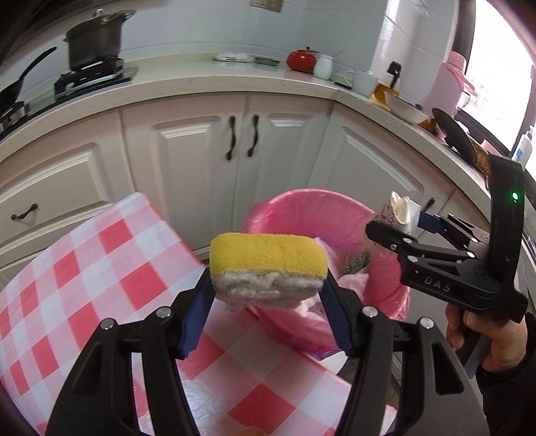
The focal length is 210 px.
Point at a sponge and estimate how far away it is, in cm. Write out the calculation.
Position in the image: (272, 271)
Edge pixels: (210, 271), (327, 271)
Size in the image = 327 - 210 = 117 px
Real size ≈ 5.9 cm
Distance = focal length · real size / size in the image = 210 · 5.9 / 117 = 10.6 cm
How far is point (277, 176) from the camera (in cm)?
70.7
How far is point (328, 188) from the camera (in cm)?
71.8
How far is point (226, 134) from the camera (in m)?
0.49
